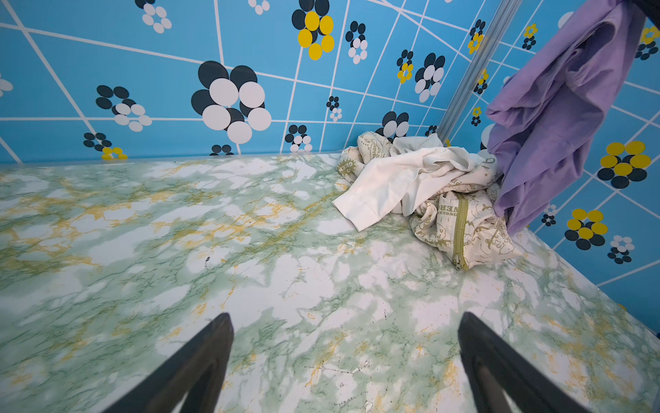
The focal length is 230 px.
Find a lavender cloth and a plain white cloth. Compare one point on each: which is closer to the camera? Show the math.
Lavender cloth: pixel (548, 109), depth ≈ 35.2 cm
Plain white cloth: pixel (397, 181), depth ≈ 52.7 cm
Compare the depths: 35.2 < 52.7
Answer: lavender cloth
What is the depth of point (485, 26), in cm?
70.1
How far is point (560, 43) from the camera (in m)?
0.293
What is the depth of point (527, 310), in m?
0.442
